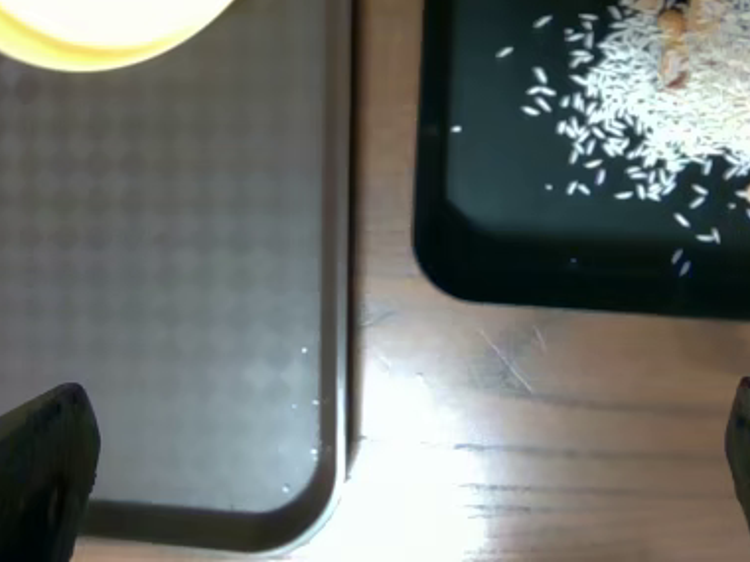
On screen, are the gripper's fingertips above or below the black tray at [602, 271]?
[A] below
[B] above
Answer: A
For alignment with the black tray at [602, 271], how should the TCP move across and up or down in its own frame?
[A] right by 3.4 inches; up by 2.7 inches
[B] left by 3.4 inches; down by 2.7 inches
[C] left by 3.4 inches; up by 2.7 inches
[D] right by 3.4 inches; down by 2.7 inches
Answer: D
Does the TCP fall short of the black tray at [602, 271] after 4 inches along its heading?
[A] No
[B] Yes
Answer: B
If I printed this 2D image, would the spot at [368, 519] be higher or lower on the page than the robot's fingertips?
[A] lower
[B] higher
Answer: A
